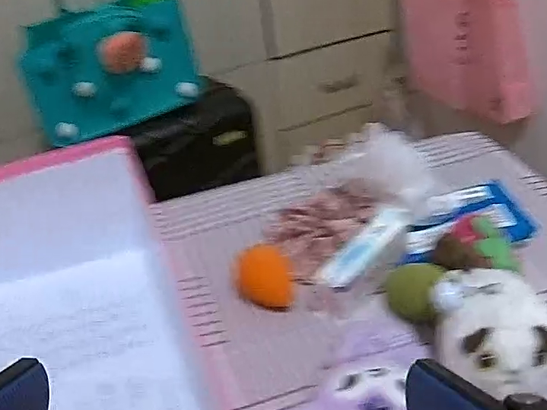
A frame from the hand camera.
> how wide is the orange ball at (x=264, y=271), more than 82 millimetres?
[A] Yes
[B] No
B
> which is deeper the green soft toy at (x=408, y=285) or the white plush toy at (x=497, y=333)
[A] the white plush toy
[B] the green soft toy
B
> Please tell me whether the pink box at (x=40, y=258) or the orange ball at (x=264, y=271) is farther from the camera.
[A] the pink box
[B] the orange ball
A
